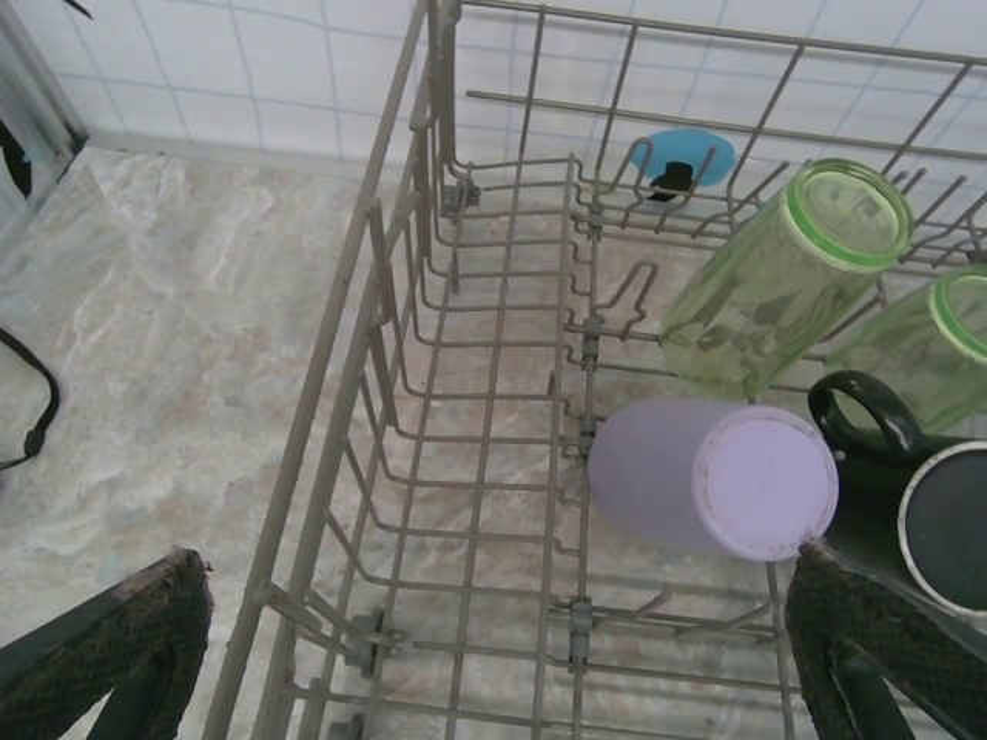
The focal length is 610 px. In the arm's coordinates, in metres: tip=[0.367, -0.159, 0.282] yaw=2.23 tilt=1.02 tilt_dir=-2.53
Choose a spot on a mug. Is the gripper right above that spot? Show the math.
Mug: pixel (913, 486)
Going straight down, the gripper lands at: (458, 690)
Error right in the image ≈ 0.200 m
Error up in the image ≈ 0.075 m
Image right, in the arm's axes = (cos(yaw), sin(yaw)) = (cos(2.23), sin(2.23)) = (-0.612, 0.790)
Image up, in the arm's axes = (-sin(yaw), cos(yaw)) = (-0.790, -0.612)
Move = error right × image right + error up × image up = 0.200 × (-0.612, 0.790) + 0.075 × (-0.790, -0.612) = (-0.182, 0.112) m
Goal = tip + move = (0.367, -0.159) + (-0.182, 0.112) = (0.185, -0.047) m
Length of the move = √((-0.182)² + 0.112²) = 0.214 m
Lined up (within 0.02 m)? 0.214 ≥ 0.02, so no
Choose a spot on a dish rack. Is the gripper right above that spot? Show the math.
Dish rack: pixel (443, 589)
Going straight down, the gripper lands at: (458, 690)
Error right in the image ≈ -0.010 m
Error up in the image ≈ 0.052 m
Image right, in the arm's axes = (cos(yaw), sin(yaw)) = (cos(2.23), sin(2.23)) = (-0.612, 0.790)
Image up, in the arm's axes = (-sin(yaw), cos(yaw)) = (-0.790, -0.612)
Move = error right × image right + error up × image up = -0.010 × (-0.612, 0.790) + 0.052 × (-0.790, -0.612) = (-0.035, -0.040) m
Goal = tip + move = (0.367, -0.159) + (-0.035, -0.040) = (0.332, -0.199) m
Length of the move = √((-0.035)² + (-0.040)²) = 0.053 m
Lined up (within 0.02 m)? 0.053 ≥ 0.02, so no
